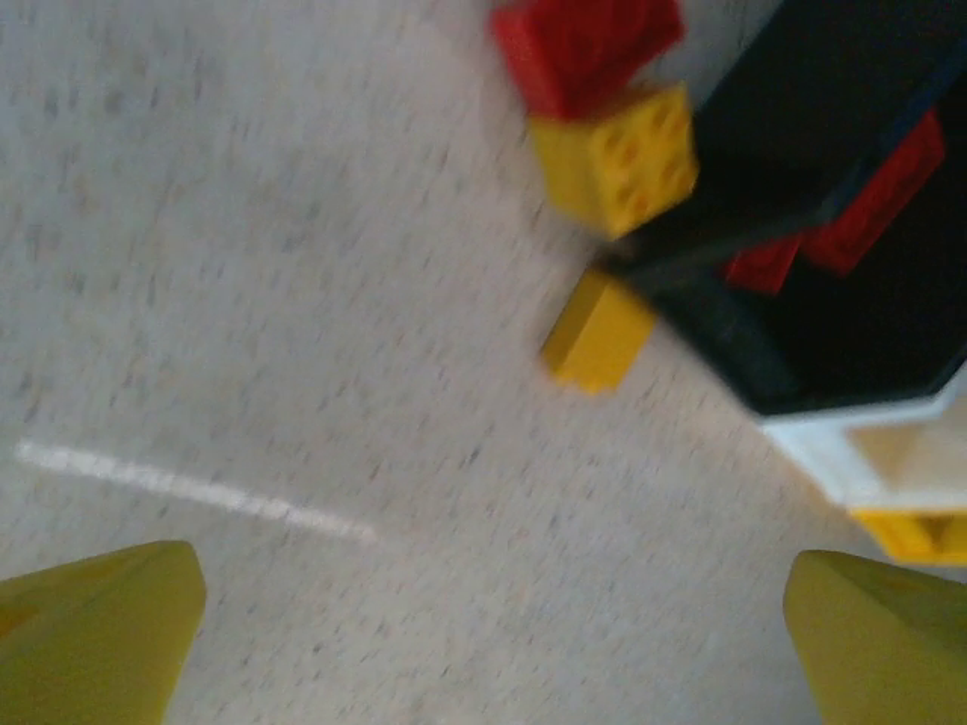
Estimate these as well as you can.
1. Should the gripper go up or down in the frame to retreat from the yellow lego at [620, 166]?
Down
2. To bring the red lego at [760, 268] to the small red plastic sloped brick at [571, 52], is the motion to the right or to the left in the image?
Left
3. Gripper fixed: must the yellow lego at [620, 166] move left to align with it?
Yep
